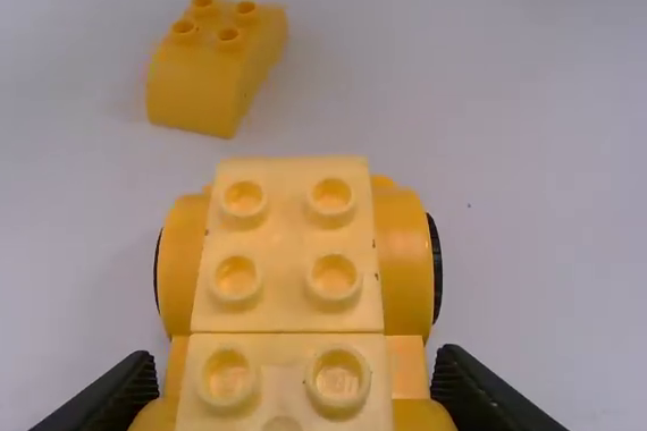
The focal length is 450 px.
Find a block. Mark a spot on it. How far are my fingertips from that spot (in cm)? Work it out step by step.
Where the fingertips would meet: at (295, 373), depth ≈ 9.5 cm
Block: at (213, 58), depth ≈ 14.3 cm
Forward = object depth - fingertip depth = 14.3 - 9.5 = 4.8 cm
Right of the fingertips ≈ -2.6 cm
Down from the fingertips ≈ -8.5 cm
Straight-line distance = sqrt(forward^2 + right^2 + down^2) = sqrt(4.8^2 + (-2.6)^2 + (-8.5)^2) = 10.1 cm
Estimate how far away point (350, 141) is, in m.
0.151
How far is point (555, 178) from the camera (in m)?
0.141
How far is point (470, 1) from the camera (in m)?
0.200
